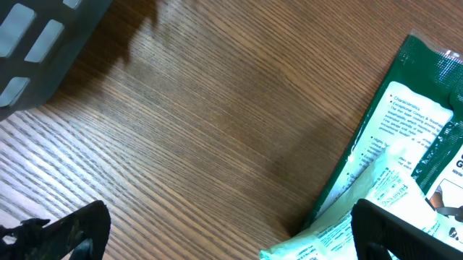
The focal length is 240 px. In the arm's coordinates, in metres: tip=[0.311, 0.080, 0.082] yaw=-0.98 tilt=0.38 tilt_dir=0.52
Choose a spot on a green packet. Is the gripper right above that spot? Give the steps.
Green packet: pixel (415, 107)
Where the gripper would land: (228, 163)
Gap right in the picture ≈ 0.145 m
Gap up in the picture ≈ 0.047 m
Picture right, in the arm's axes = (cos(yaw), sin(yaw)) = (cos(-0.98), sin(-0.98)) = (0.557, -0.830)
Picture up, in the arm's axes = (-sin(yaw), cos(yaw)) = (0.830, 0.557)
Move = gap right · picture right + gap up · picture up = 0.145 · (0.557, -0.830) + 0.047 · (0.830, 0.557) = (0.120, -0.094) m
Target = tip + move = (0.311, 0.080) + (0.120, -0.094) = (0.431, -0.014) m
Distance to move = √(0.120² + (-0.094)²) = 0.152 m
Lined up (within 0.02 m)? 0.152 ≥ 0.02, so no
